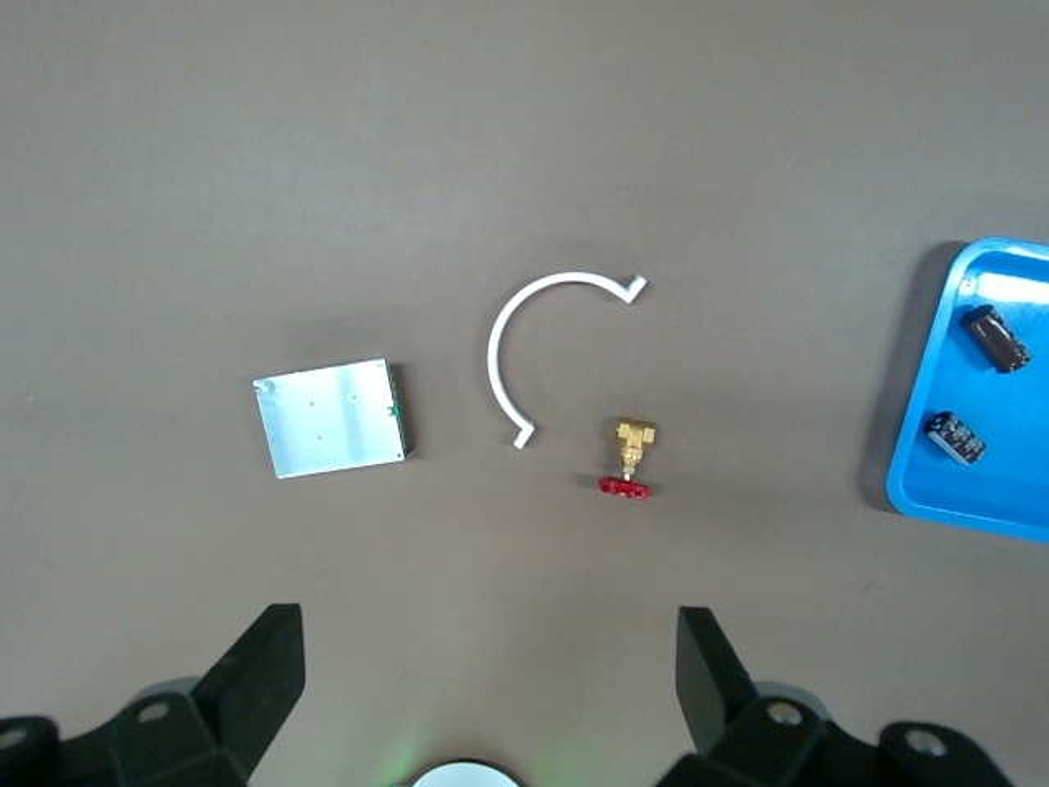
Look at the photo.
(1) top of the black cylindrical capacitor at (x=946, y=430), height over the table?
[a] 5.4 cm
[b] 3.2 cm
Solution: [b]
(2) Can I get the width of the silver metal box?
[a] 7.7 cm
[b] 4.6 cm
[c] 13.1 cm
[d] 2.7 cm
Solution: [c]
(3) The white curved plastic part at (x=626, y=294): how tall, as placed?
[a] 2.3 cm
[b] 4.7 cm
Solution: [a]
